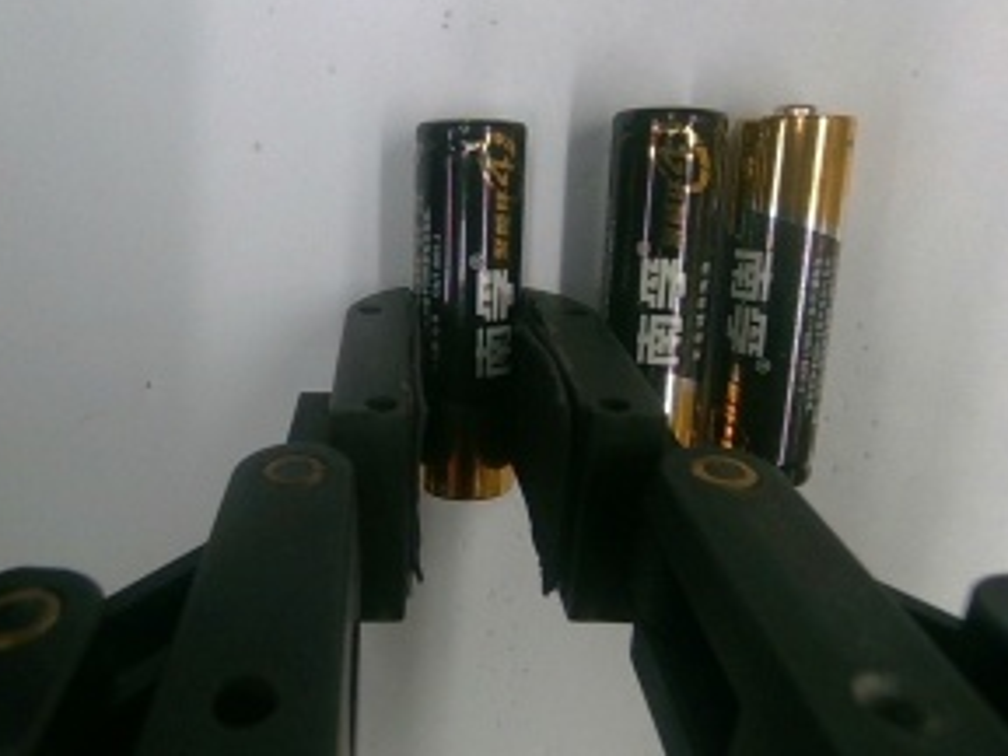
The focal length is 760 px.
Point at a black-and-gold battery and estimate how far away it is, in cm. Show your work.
Pixel: (666, 229)
Opposite edges: (608, 271), (716, 277)
Size in pixels = √((716 - 608)² + (277 - 271)²) = 108 px
True size ≈ 1.3 cm
Depth = focal length · true size / size in pixels = 760 · 1.3 / 108 = 9.1 cm
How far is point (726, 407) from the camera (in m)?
0.102
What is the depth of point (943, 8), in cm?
10.2
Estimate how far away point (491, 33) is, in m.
0.101
